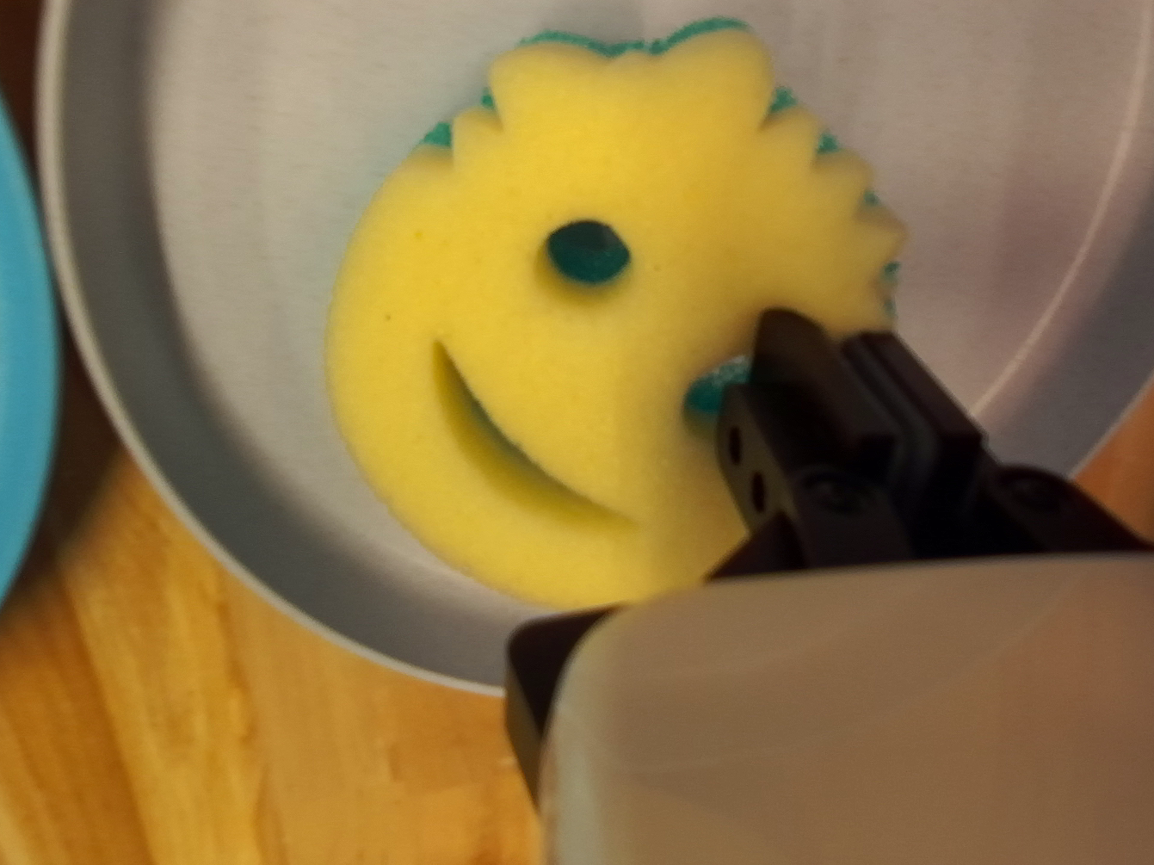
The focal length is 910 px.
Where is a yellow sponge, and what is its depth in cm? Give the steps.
Position in the image: (578, 246)
Edge pixels: (409, 528), (796, 106)
Apparent size = sqrt((796 - 409)^2 + (528 - 106)^2) = 573 px
Actual size: about 9.7 cm
Depth = focal length * actual size / apparent size = 910 * 9.7 / 573 = 15.4 cm
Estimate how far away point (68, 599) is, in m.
0.212
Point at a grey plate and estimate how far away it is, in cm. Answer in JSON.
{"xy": [1043, 69], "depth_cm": 20.3}
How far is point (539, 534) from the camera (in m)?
0.167
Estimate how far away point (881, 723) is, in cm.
6.6
